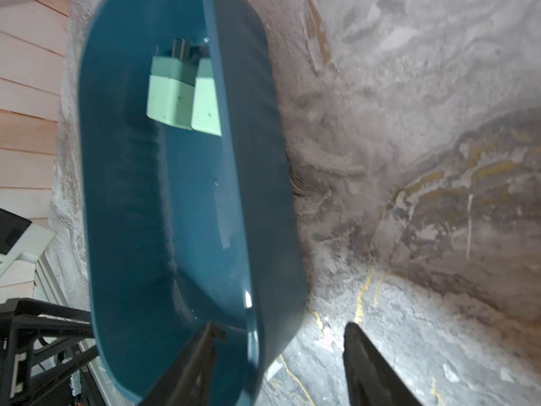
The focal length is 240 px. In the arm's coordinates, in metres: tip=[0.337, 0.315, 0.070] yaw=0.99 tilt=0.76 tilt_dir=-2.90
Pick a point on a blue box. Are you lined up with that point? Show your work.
Blue box: at (158, 213)
Going straight down, the gripper lands at: (337, 299)
Gap right in the image ≈ -0.168 m
Gap up in the image ≈ 0.043 m
Image right, in the arm's axes = (cos(yaw), sin(yaw)) = (cos(0.99), sin(0.99)) = (0.549, 0.836)
Image up, in the arm's axes = (-sin(yaw), cos(yaw)) = (-0.836, 0.549)
Move = gap right × image right + gap up × image up = -0.168 × (0.549, 0.836) + 0.043 × (-0.836, 0.549) = (-0.128, -0.117) m
New position = tip + move = (0.337, 0.315) + (-0.128, -0.117) = (0.209, 0.198) m
Distance to move = √((-0.128)² + (-0.117)²) = 0.173 m
Lined up (within 0.02 m)? 0.173 ≥ 0.02, so no
